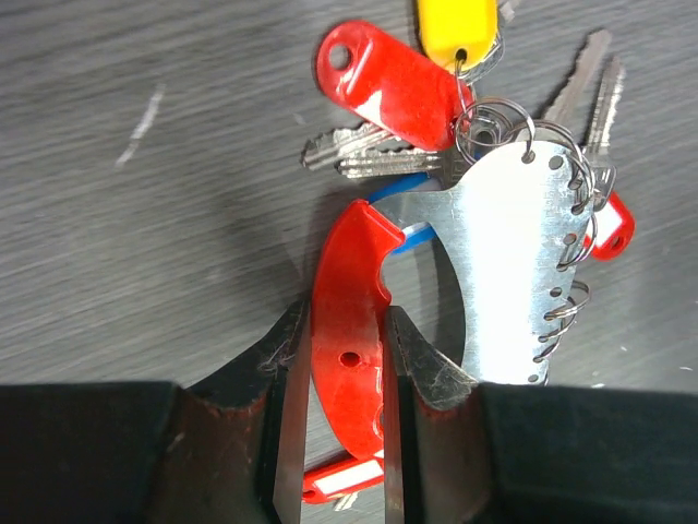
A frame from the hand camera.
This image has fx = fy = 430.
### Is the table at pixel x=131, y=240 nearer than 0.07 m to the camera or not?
no

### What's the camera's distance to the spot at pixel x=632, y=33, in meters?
0.134 m

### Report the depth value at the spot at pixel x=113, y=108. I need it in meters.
0.105 m

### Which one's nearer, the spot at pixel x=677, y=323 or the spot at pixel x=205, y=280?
the spot at pixel x=205, y=280

